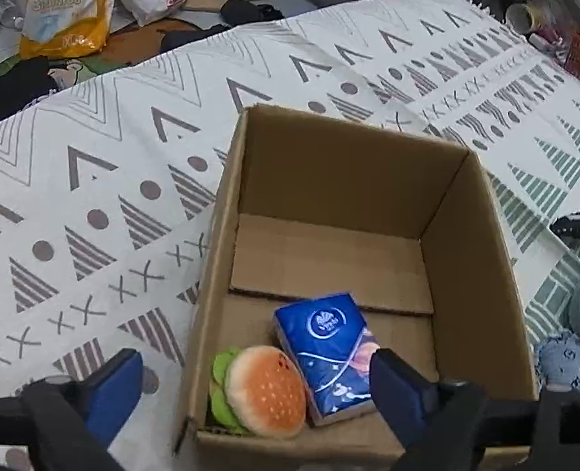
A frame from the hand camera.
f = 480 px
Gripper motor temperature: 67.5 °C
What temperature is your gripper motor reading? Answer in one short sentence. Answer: My gripper motor is reading 67.5 °C.
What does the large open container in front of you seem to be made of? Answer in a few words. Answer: Brown cardboard
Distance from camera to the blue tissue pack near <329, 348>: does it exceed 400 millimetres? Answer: No.
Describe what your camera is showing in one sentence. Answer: An open cardboard box holding a burger-shaped item and a blue packet sits on a white cloth with dark geometric patterns, with gripper fingers at the bottom of the view.
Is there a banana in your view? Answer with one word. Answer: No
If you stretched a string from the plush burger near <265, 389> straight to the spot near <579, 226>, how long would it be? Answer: 319 millimetres.
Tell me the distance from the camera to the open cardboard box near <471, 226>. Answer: 281 millimetres.
